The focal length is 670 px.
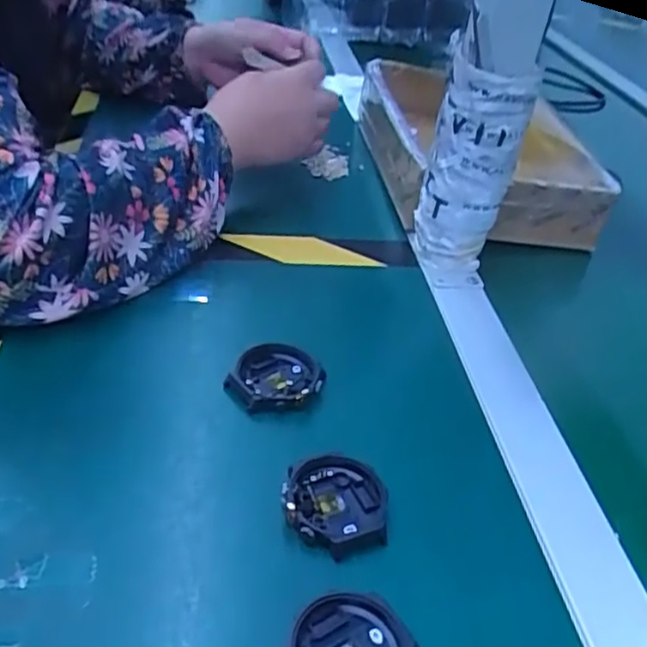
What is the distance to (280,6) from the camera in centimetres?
129.5

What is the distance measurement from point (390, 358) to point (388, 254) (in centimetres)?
8.8

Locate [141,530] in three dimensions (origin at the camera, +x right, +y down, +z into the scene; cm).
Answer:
(-8.3, 9.5, 30.4)

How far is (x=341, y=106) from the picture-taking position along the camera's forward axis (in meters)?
0.832

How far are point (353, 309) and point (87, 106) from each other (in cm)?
43.3

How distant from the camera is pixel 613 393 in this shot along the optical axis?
67.9cm

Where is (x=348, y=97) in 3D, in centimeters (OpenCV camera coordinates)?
(3.2, -28.7, 84.5)

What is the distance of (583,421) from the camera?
0.691 m

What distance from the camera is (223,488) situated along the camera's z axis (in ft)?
1.089

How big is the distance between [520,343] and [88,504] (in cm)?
44.9

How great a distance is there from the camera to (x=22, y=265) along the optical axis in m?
0.376

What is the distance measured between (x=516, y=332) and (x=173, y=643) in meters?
0.454

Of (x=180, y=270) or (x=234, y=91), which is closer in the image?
(x=180, y=270)

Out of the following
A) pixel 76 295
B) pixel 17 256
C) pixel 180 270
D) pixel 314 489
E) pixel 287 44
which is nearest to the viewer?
pixel 314 489

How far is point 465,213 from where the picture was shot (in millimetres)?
479

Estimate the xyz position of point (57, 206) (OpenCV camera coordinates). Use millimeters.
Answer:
(-155, -68, 388)

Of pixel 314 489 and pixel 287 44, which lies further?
pixel 287 44

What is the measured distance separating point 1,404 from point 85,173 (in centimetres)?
14.5

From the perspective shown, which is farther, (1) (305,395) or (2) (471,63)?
(2) (471,63)

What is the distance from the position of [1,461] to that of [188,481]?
91 millimetres

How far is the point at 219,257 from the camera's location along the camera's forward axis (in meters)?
0.494

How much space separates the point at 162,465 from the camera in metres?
0.335

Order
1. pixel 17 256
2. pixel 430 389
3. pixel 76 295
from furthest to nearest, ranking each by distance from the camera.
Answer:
pixel 430 389 → pixel 76 295 → pixel 17 256
